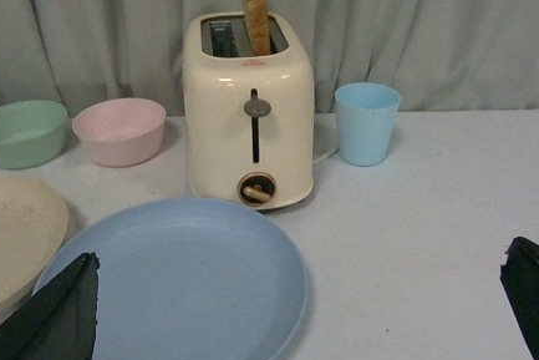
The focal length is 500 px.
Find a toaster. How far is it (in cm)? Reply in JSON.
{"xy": [249, 104], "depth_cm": 45.1}
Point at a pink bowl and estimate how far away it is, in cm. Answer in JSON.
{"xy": [108, 143], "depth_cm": 58.7}
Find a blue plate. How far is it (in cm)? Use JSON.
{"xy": [203, 280], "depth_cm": 44.1}
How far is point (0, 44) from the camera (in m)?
0.65
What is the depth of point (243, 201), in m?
0.51
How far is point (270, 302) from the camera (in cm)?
41.6
